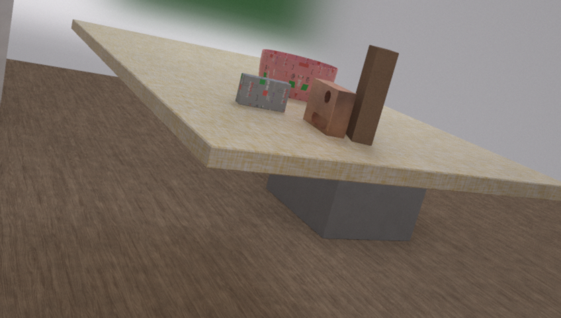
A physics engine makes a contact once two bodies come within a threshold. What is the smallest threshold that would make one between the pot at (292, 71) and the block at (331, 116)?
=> 0.20 m
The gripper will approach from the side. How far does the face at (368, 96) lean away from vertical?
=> 0 degrees
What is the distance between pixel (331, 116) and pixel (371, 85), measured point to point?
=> 0.08 m
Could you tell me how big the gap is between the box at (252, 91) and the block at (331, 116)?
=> 0.04 m
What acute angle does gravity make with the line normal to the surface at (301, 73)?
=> 86 degrees
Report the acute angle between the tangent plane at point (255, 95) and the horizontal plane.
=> 90 degrees
